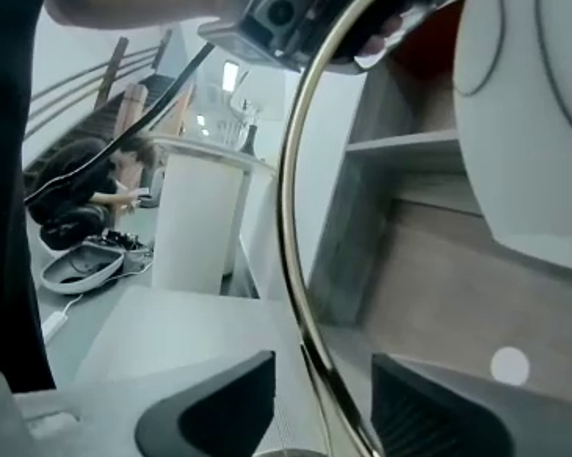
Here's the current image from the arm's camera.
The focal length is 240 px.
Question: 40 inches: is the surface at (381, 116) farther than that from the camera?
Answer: Nope

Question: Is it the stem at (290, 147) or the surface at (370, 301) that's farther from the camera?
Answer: The surface at (370, 301)

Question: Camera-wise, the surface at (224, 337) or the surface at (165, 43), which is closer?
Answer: The surface at (224, 337)

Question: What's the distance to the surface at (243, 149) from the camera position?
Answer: 36.7 inches

